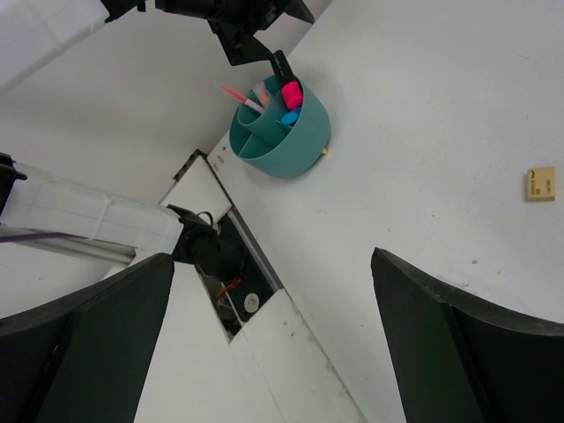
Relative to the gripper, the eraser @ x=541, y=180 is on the right.
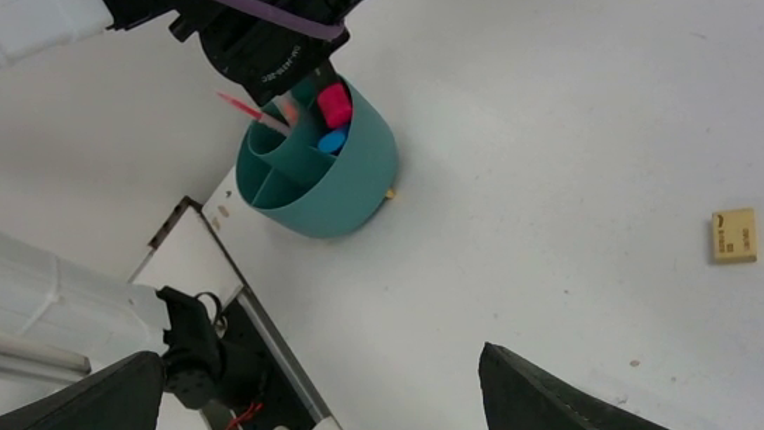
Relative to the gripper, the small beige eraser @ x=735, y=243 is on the right.
